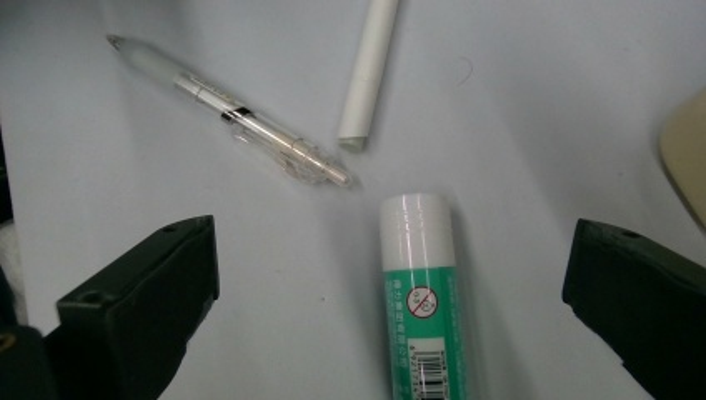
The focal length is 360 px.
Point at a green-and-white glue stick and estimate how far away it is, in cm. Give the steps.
Pixel: (422, 282)
Edges: (384, 300), (459, 294)
Size in pixels = √((459 - 384)² + (300 - 294)²) = 75 px
Real size ≈ 2.5 cm
Depth = focal length · real size / size in pixels = 360 · 2.5 / 75 = 12.0 cm
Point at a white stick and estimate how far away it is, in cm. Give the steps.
Pixel: (372, 70)
Edges: (354, 70), (381, 77)
Size in pixels = √((381 - 354)² + (77 - 70)²) = 28 px
Real size ≈ 1.2 cm
Depth = focal length · real size / size in pixels = 360 · 1.2 / 28 = 15.4 cm
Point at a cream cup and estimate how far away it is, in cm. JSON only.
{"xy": [686, 150], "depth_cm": 12.2}
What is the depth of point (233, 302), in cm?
15.0
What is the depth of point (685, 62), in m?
0.142
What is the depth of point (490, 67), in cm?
15.4
